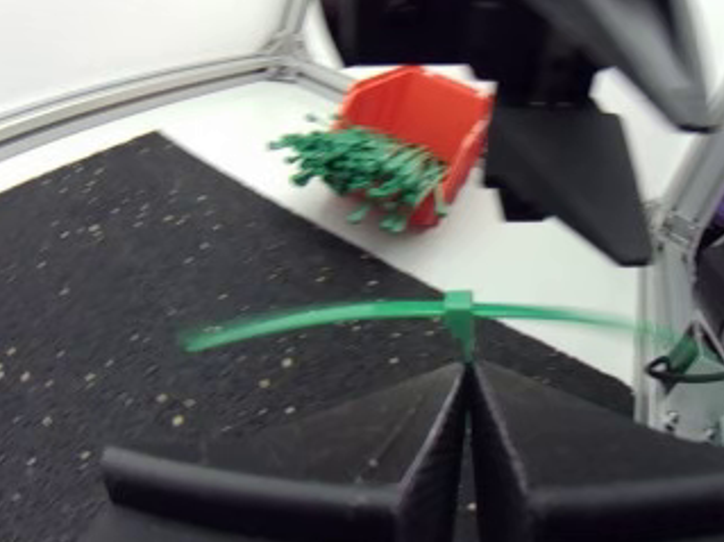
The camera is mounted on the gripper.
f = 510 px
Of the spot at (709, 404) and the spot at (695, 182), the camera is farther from the spot at (695, 182).
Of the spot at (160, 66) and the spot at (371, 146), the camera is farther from the spot at (160, 66).
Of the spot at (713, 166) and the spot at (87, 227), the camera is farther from the spot at (713, 166).
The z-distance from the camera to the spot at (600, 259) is 62 cm.
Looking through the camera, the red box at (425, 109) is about 66 cm away.
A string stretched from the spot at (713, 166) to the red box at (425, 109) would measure 42 cm.
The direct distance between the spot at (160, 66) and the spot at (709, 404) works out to 78 cm.
